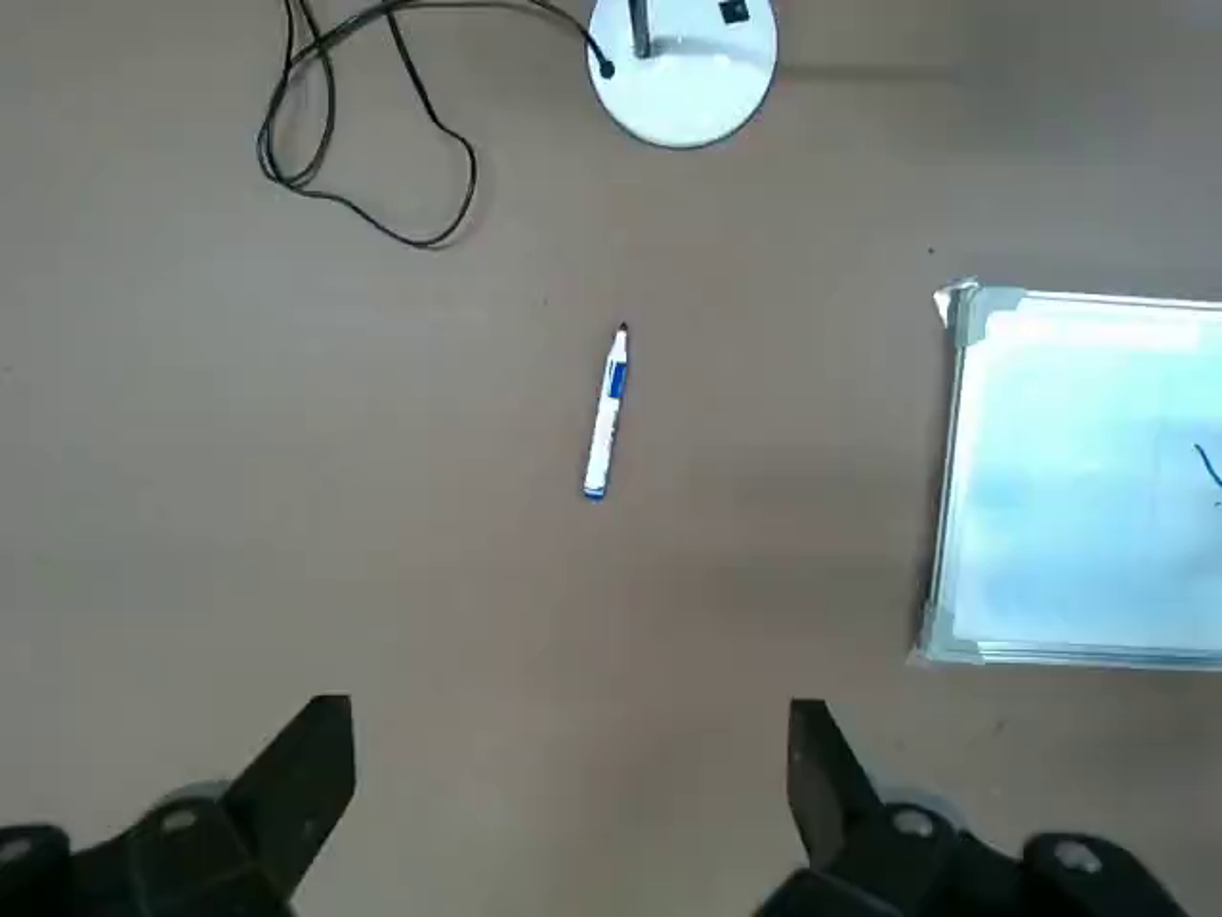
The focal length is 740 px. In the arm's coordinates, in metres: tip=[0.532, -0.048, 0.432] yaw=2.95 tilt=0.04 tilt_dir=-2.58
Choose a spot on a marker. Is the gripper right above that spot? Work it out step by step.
Marker: at (617, 362)
Where the gripper would land: (597, 481)
Offset right in the image: about 0.016 m
Offset up in the image: about 0.091 m
Image right, in the arm's axes = (cos(yaw), sin(yaw)) = (cos(2.95), sin(2.95)) = (-0.982, 0.190)
Image up, in the arm's axes = (-sin(yaw), cos(yaw)) = (-0.190, -0.982)
Move = offset right * image right + offset up * image up = 0.016 * (-0.982, 0.190) + 0.091 * (-0.190, -0.982) = (-0.033, -0.086) m
New position = tip + move = (0.532, -0.048) + (-0.033, -0.086) = (0.499, -0.134) m
Distance to move = sqrt((-0.033)^2 + (-0.086)^2) = 0.092 m
Lined up (within 0.02 m)? 0.092 >= 0.02, so no
